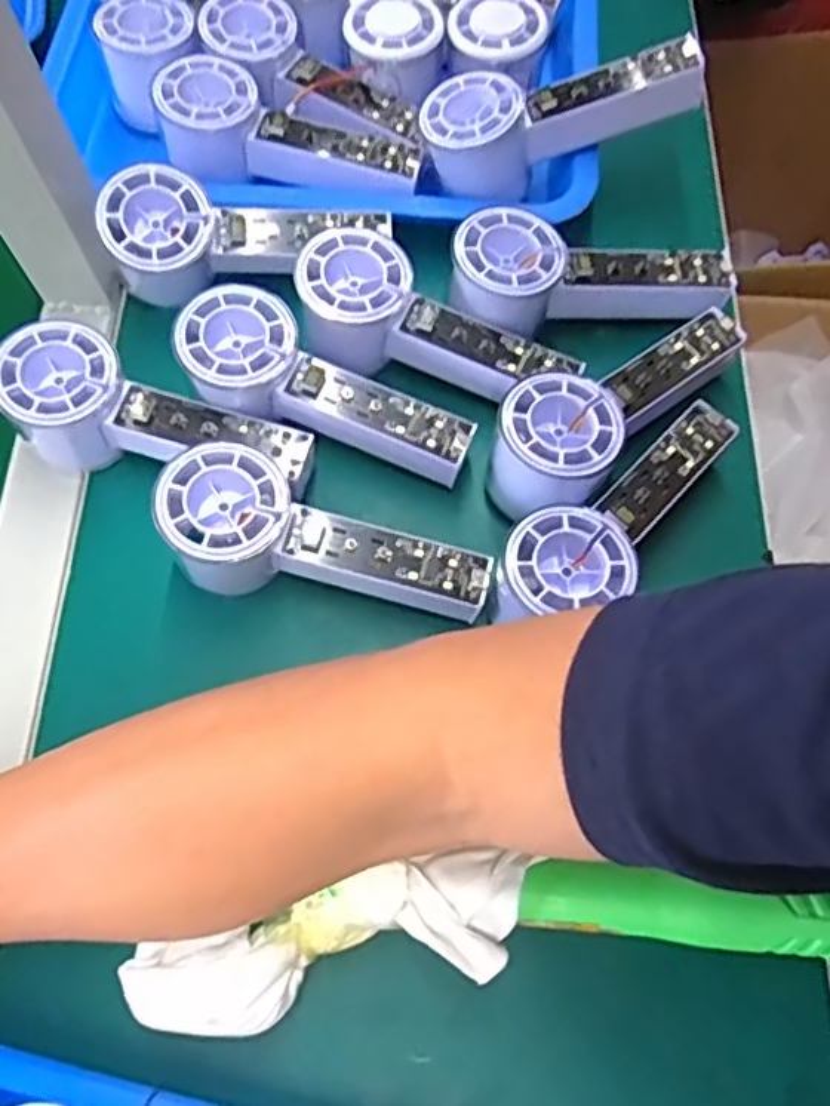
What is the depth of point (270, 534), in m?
0.35
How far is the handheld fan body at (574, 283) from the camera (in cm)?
44.2
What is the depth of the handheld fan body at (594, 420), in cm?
41.7
